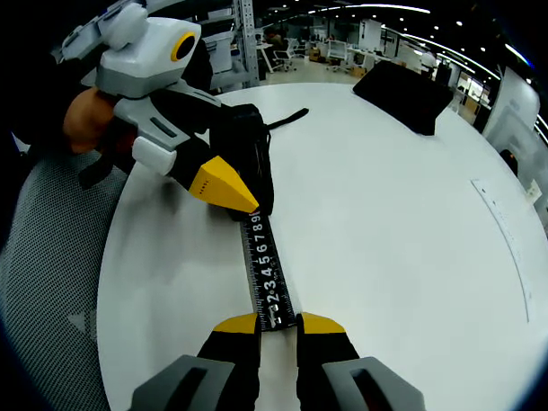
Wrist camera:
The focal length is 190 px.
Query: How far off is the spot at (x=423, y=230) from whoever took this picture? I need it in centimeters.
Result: ~15.1 cm
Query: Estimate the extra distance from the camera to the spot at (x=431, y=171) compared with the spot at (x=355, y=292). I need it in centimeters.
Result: ~7.8 cm
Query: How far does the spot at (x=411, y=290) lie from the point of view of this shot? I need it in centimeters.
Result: ~11.9 cm
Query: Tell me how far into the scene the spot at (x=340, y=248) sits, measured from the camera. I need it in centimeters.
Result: ~15.1 cm
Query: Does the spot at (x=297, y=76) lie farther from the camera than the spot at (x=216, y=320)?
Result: yep
